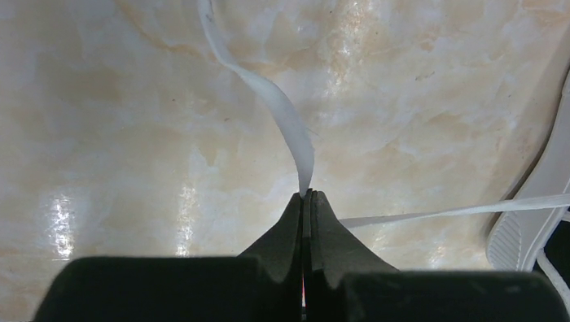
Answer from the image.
I need to know if the spot at column 388, row 180 is closer than 50 cm to the camera. (Y/N)
Y
Guess how far the spot at column 210, row 169 is from the lens. Round it.
19 cm
For my depth test, please say which of the spot at column 465, row 190 and the spot at column 544, row 101 is the farther object.
The spot at column 465, row 190
